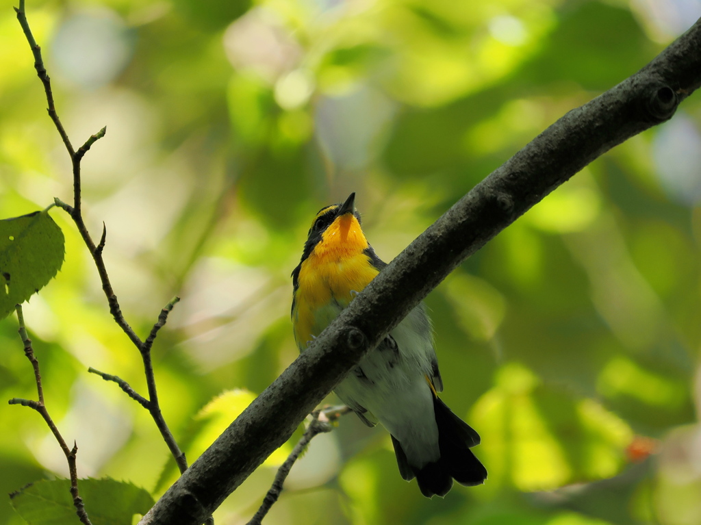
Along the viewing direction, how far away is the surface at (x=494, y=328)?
19.3 in
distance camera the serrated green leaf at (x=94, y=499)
12.9 in
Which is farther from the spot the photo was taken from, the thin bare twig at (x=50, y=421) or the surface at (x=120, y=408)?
the surface at (x=120, y=408)
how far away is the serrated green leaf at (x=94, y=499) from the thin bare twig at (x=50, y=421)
1.5 in
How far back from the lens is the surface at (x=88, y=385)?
18.7 in
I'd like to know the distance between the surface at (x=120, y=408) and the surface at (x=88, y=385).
0.9 in
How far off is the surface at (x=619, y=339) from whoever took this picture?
19.3 in
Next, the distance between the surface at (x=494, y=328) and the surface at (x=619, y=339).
2.9 in
